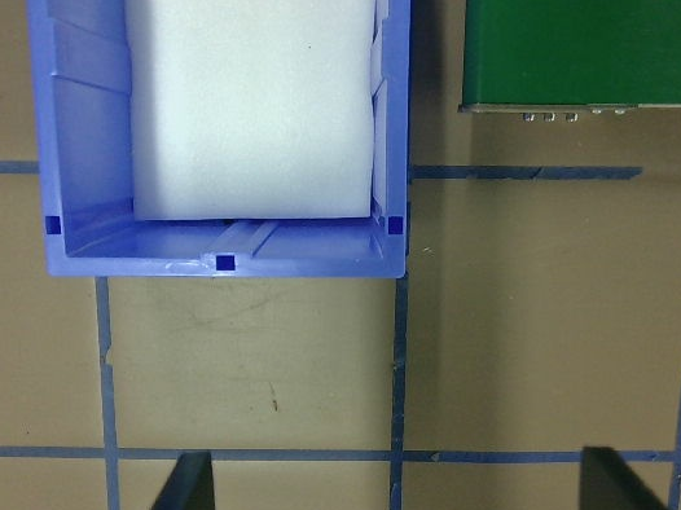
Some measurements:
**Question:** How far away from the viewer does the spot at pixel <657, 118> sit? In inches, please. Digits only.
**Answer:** 17.6

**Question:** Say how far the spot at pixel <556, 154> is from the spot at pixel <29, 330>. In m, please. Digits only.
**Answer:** 0.439

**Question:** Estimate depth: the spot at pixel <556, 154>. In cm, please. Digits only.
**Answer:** 45.3

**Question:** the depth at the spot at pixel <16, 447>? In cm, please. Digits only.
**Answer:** 50.7

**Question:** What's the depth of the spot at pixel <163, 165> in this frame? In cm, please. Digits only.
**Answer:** 42.3

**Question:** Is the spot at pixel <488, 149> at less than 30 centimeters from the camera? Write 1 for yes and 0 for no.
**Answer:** 0

